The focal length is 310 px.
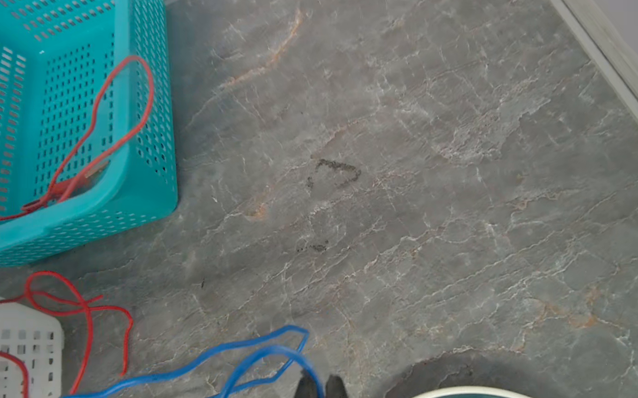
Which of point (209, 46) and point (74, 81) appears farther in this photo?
point (74, 81)

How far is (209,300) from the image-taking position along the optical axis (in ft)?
0.871

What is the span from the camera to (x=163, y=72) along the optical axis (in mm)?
333

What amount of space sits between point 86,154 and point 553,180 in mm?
455

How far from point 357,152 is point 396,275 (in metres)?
0.108

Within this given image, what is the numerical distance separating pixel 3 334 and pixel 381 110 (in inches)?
13.33

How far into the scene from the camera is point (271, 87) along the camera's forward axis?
33.0cm

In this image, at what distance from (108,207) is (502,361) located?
0.974 feet

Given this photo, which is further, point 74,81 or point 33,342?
point 74,81

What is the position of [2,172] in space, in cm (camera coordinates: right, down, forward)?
(-35.2, -2.7, 34.7)

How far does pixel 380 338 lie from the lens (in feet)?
0.743

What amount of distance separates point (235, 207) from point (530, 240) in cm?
24.3

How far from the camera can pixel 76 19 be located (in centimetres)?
40.9

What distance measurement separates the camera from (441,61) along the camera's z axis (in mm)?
296

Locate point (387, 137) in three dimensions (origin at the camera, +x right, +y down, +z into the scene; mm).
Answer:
(62, -51, 281)

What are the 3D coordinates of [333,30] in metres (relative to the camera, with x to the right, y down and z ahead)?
(0.016, -0.165, 0.337)

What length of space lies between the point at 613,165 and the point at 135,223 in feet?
1.307

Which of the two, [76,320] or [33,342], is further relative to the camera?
[76,320]

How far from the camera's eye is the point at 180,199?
30.8 cm

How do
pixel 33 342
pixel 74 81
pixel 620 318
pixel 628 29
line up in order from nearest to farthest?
pixel 620 318 → pixel 33 342 → pixel 628 29 → pixel 74 81

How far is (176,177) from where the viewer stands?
0.308 metres

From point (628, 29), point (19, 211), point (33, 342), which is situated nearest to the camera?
point (33, 342)

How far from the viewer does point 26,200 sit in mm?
350
